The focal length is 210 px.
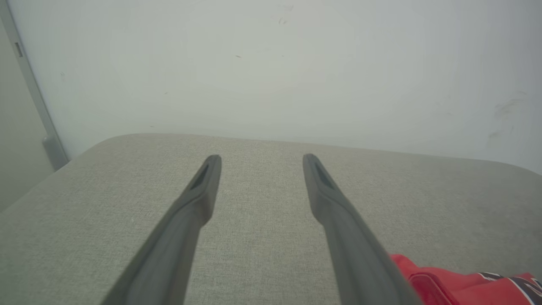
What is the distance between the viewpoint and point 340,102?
0.617 metres

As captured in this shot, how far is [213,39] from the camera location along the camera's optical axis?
1.785ft

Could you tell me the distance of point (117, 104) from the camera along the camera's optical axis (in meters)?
0.643

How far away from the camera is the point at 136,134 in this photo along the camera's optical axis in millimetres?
499

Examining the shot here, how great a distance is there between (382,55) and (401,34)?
64mm

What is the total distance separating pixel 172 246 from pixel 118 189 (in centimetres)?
31.7

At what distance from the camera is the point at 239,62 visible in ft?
1.871

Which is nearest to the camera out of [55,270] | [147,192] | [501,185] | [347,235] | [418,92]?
[347,235]

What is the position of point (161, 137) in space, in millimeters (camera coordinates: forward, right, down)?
(487, -254, -18)

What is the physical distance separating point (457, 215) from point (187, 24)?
69.3 centimetres

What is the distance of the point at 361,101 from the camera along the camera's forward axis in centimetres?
61.5

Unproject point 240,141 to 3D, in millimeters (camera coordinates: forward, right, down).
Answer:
(484, -67, -8)

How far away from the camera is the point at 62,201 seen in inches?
11.24

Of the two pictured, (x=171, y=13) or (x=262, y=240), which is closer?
(x=262, y=240)

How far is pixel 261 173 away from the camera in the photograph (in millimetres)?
367

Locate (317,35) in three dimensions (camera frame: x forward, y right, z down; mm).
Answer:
(533, 124, -282)

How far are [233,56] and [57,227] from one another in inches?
19.49

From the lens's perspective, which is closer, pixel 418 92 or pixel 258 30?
pixel 258 30

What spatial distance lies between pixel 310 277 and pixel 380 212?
154 millimetres

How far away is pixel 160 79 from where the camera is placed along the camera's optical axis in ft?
1.966

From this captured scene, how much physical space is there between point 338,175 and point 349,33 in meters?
0.382

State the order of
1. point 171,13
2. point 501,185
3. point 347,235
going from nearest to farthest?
point 347,235 < point 501,185 < point 171,13

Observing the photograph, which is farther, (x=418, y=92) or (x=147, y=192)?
(x=418, y=92)
